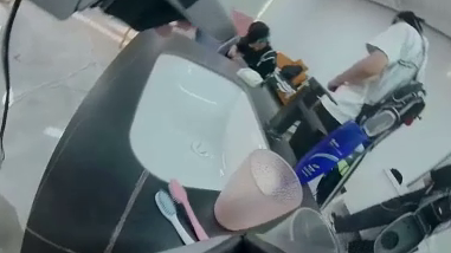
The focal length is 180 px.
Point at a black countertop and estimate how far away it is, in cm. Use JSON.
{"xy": [84, 190], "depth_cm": 14.6}
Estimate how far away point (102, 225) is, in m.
0.14
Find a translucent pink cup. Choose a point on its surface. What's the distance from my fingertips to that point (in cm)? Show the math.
Where the fingertips would meet: at (235, 229), depth ≈ 10.7 cm
Translucent pink cup: at (257, 190), depth ≈ 17.4 cm
Forward = object depth - fingertip depth = 17.4 - 10.7 = 6.7 cm
Right of the fingertips ≈ 1.8 cm
Down from the fingertips ≈ -0.8 cm
Distance = √(forward² + right² + down²) = √(6.7² + 1.8² + (-0.8)²) = 7.0 cm
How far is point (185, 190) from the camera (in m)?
0.23
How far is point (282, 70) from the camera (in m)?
3.42
